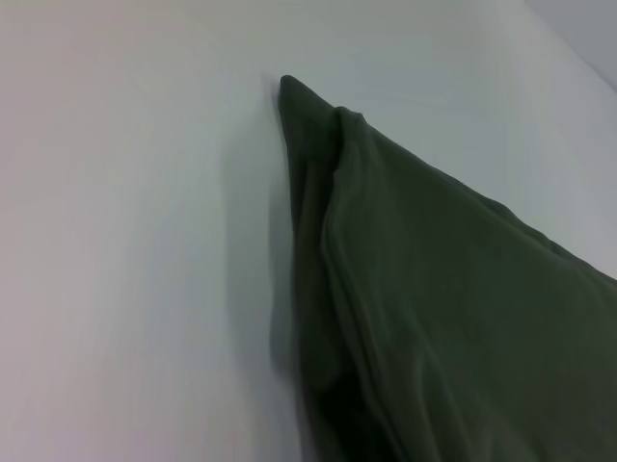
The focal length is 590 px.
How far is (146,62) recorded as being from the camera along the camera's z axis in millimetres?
249

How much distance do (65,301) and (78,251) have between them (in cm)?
1.8

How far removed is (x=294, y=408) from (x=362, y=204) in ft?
0.38

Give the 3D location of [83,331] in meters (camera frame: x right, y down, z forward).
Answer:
(-0.062, 0.028, 0.168)

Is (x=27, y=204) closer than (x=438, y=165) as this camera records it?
Yes

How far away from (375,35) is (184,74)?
0.22 meters

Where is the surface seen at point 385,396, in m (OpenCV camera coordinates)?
(0.032, 0.063, 0.228)

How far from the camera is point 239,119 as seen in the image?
0.887 ft

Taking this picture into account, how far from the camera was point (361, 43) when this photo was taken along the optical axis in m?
0.41

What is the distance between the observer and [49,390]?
0.15 metres

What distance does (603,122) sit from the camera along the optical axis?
808 millimetres

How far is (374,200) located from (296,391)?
0.12m

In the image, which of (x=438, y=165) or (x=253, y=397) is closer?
(x=253, y=397)

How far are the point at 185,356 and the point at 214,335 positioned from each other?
15 mm

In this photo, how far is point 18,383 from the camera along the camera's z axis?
15.0 centimetres

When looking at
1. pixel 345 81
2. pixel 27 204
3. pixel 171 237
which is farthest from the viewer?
pixel 345 81

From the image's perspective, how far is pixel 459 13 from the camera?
0.62m

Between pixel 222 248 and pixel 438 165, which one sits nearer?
pixel 222 248

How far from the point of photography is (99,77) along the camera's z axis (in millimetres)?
226

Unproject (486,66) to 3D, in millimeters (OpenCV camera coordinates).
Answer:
(180, -164, 580)

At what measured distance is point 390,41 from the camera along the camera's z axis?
448 mm

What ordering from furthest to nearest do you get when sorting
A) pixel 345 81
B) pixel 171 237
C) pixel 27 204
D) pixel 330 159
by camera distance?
pixel 345 81 → pixel 330 159 → pixel 171 237 → pixel 27 204

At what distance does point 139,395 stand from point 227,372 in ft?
0.10
